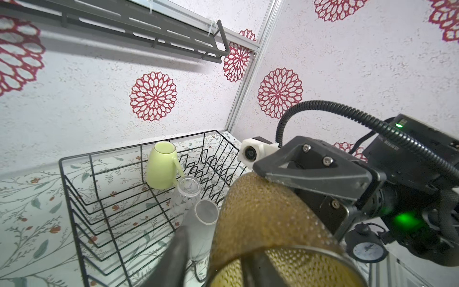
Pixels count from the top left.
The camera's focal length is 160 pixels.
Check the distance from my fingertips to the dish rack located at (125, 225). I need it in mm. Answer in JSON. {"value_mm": 357}
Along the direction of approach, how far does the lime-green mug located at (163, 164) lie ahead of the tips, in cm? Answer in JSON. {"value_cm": 27.1}
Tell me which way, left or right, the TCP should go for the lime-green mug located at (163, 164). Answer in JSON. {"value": "left"}
